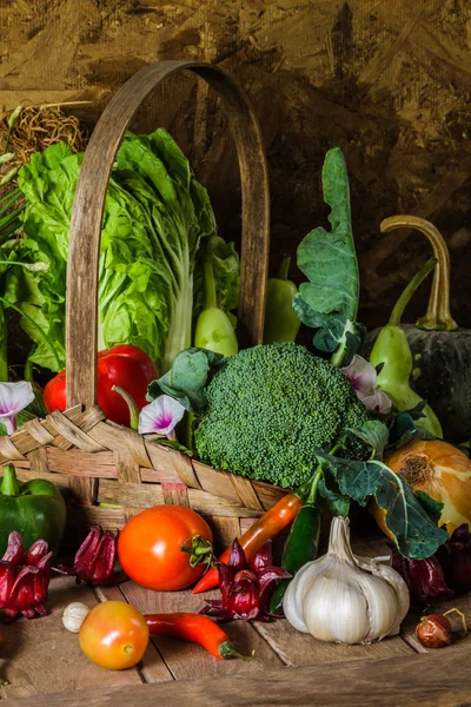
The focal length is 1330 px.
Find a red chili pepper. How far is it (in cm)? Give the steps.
Pixel: (258, 534)
Edge pixels: (193, 593), (305, 491)
Apparent size = sqrt((305 - 193)^2 + (593 - 491)^2) = 151 px
True size: about 10.5 cm
Depth = focal length * true size / apparent size = 1330 * 10.5 / 151 = 92.5 cm
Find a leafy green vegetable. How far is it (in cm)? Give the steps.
Pixel: (127, 250)
Edge pixels: (66, 146), (163, 370)
Apparent size = sqrt((163 - 66)^2 + (370 - 146)^2) = 244 px
True size: about 20.5 cm
Depth = focal length * true size / apparent size = 1330 * 20.5 / 244 = 111.7 cm
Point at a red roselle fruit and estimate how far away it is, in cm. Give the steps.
Pixel: (245, 586)
Edge pixels: (223, 620), (271, 543)
Apparent size = sqrt((271 - 223)^2 + (620 - 543)^2) = 91 px
True size: about 6.0 cm
Depth = focal length * true size / apparent size = 1330 * 6.0 / 91 = 87.7 cm
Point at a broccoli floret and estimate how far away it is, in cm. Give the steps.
Pixel: (277, 414)
Edge pixels: (198, 424), (363, 405)
Apparent size = sqrt((363 - 198)^2 + (424 - 405)^2) = 166 px
True size: about 11.9 cm
Depth = focal length * true size / apparent size = 1330 * 11.9 / 166 = 95.3 cm
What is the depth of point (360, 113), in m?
1.26
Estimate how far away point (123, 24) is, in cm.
118.7
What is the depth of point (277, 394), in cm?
95.3
